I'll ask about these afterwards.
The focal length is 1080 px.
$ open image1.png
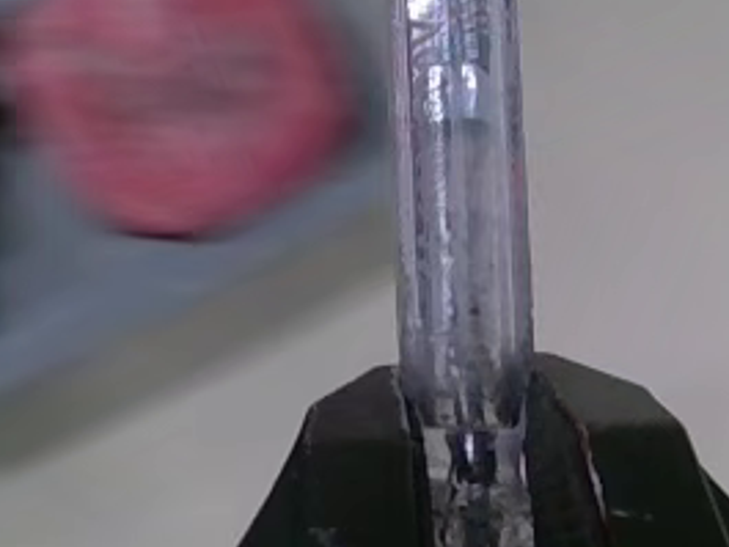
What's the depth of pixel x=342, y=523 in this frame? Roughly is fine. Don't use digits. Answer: Seven centimetres
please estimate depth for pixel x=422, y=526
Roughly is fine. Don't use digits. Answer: Seven centimetres
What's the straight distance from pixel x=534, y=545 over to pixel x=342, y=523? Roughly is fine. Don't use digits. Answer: Three centimetres
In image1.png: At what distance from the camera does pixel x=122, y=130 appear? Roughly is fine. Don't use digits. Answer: Twenty centimetres
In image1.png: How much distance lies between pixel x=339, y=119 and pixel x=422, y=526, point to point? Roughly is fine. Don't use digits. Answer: Fifteen centimetres
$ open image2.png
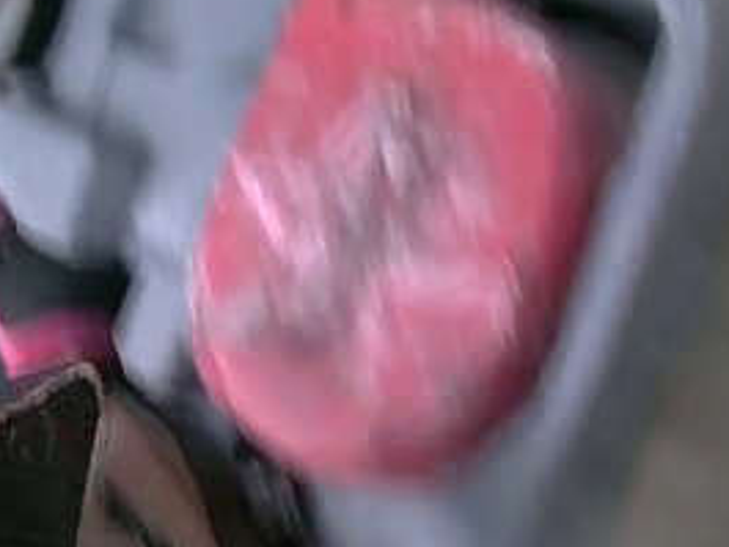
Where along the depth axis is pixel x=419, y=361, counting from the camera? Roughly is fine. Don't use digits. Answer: Eleven centimetres
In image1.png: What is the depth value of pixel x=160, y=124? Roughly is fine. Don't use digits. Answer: Twenty centimetres
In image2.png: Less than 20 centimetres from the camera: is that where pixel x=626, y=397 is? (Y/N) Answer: Y
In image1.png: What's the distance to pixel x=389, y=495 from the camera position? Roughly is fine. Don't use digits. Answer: Seven centimetres
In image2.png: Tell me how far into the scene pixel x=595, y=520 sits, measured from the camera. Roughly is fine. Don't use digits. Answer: Eleven centimetres
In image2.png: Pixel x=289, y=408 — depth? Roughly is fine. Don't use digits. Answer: Twelve centimetres
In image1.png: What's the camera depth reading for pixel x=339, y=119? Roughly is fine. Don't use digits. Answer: Twenty-one centimetres
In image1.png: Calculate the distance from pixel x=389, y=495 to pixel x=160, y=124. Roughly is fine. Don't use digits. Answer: Fifteen centimetres
